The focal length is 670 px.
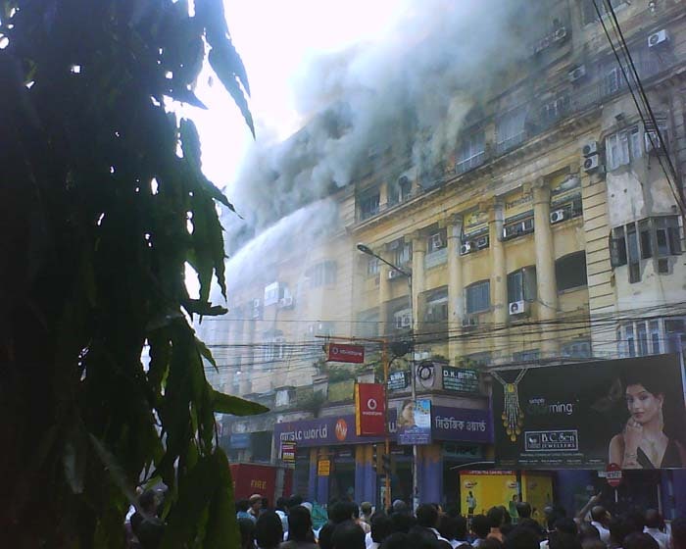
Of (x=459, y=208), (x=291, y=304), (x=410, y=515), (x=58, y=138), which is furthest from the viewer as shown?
(x=291, y=304)

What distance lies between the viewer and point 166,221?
136cm

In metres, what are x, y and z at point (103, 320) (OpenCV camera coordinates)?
(-0.46, 0.09, 1.28)

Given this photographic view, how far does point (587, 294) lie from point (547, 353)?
2.11 metres

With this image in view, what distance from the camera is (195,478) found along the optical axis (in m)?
1.23

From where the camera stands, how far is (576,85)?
66.6 feet

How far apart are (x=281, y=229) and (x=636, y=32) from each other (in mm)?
20406

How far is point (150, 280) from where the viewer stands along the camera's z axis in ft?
4.26

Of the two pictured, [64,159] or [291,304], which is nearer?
[64,159]

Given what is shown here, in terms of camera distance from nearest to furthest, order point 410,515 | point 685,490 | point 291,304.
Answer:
point 410,515
point 685,490
point 291,304

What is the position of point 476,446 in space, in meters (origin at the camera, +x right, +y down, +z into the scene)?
(3.85, 4.95, 19.27)

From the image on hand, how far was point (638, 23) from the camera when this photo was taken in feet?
60.7

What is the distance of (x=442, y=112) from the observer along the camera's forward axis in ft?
85.0

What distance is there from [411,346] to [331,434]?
3932 millimetres

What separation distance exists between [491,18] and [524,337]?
39.2 feet

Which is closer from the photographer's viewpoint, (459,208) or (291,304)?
(459,208)

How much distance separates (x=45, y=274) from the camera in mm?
1229

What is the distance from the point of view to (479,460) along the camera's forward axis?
19.2 meters

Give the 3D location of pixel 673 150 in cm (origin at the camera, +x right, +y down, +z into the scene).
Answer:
(845, -317, 1709)

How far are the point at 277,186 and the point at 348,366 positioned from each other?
13.4 meters

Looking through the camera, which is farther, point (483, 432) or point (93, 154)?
point (483, 432)

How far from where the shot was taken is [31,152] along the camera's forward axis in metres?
1.24

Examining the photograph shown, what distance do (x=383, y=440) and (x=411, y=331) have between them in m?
5.94
